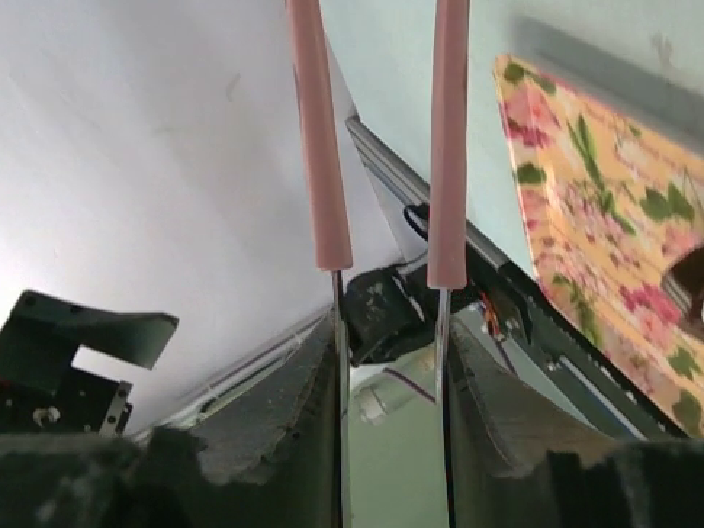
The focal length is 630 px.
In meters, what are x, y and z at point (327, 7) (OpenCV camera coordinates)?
(-0.025, -0.261, 0.630)

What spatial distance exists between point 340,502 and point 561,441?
2.71 inches

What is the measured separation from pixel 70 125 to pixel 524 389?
74.2 cm

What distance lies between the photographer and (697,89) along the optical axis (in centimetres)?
22.5

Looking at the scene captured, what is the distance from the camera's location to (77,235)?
804mm

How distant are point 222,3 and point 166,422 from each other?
634 millimetres

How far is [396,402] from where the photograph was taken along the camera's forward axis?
3.945 feet

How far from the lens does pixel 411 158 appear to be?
656 mm

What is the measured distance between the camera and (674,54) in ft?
0.740

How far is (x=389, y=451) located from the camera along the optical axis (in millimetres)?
1260

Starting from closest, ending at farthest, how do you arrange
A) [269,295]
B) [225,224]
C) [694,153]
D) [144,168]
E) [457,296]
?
[694,153] → [457,296] → [144,168] → [225,224] → [269,295]

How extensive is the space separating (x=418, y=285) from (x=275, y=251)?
1.175 feet

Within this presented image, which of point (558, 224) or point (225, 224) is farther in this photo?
point (225, 224)

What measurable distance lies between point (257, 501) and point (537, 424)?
0.123 ft

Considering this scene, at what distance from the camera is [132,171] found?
786mm

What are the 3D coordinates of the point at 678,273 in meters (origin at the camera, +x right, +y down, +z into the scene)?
(0.131, 0.004, 0.242)

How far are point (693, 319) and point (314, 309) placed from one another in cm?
83.9

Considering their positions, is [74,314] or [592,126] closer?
[592,126]

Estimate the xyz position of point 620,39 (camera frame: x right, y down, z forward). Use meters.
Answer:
(0.112, -0.094, 0.250)

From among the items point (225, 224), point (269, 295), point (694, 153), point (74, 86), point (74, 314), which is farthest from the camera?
point (269, 295)

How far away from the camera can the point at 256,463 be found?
0.062 m

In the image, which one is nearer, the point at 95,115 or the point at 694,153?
the point at 694,153

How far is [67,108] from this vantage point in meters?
0.713
